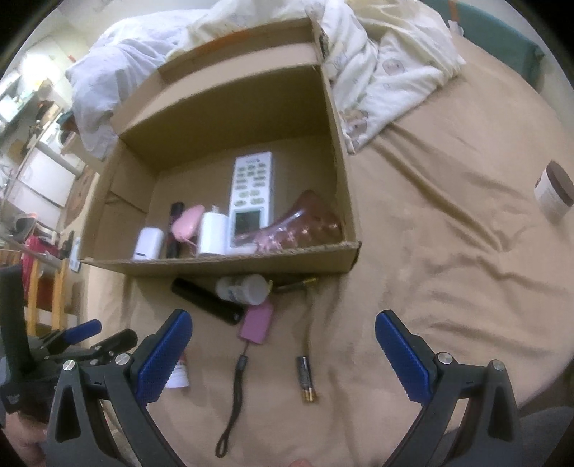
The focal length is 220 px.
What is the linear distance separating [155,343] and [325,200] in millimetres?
201

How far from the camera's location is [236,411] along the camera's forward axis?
0.172m

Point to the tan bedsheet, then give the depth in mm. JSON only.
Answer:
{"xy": [448, 287], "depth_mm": 165}

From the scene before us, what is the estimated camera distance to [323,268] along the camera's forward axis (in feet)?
0.553

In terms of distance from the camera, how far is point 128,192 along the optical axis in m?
0.250

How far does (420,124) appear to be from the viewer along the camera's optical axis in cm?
22.4

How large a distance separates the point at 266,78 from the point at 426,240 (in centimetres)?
22.8

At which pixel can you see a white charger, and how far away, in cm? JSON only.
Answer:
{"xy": [213, 234], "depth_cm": 20.6}

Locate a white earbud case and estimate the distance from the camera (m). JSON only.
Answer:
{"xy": [149, 244], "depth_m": 0.248}

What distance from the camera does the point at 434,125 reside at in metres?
0.220

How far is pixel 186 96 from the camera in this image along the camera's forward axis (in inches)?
7.50

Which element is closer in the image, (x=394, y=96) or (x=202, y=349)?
(x=202, y=349)

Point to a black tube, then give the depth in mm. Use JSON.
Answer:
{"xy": [173, 248], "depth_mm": 248}

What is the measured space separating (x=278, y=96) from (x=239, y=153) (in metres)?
0.104

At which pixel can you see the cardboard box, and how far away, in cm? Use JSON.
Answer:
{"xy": [222, 264], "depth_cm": 14.2}

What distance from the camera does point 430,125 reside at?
22.1 cm

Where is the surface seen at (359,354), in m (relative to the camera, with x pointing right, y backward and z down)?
(0.064, -0.168, 0.091)

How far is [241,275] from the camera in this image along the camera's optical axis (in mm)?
186

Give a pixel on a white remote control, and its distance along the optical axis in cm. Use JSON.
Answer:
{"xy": [250, 200], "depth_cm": 22.5}

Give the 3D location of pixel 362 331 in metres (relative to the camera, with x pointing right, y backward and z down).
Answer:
(0.067, -0.175, 0.072)

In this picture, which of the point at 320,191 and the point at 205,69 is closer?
the point at 320,191

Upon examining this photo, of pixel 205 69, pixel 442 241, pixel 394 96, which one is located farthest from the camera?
pixel 205 69

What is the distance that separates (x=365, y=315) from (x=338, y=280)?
1.61 inches
